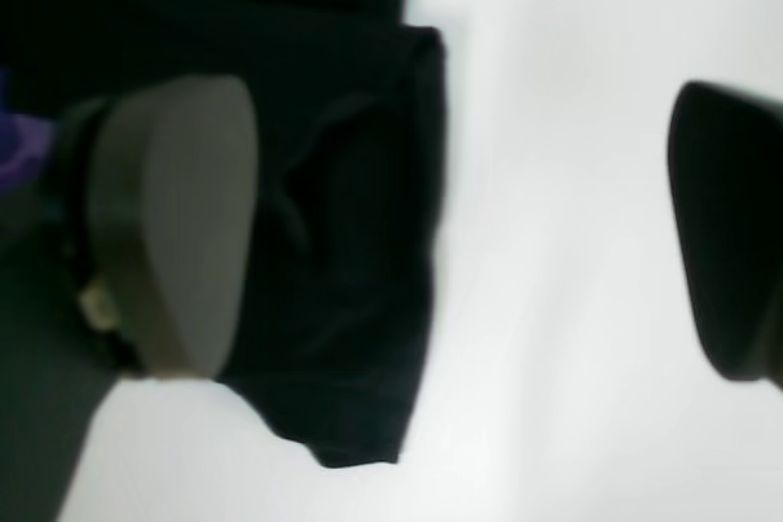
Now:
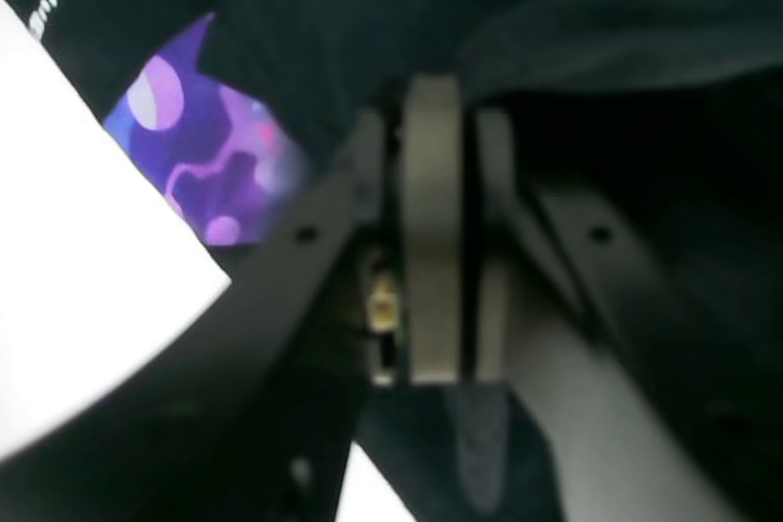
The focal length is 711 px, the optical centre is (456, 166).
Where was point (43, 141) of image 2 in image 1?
out of view
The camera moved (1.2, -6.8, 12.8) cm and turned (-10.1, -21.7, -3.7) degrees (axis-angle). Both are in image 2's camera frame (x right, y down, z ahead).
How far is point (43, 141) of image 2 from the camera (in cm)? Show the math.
In image 1: out of view, so can't triangulate
Estimated depth ≈ 29.5 cm
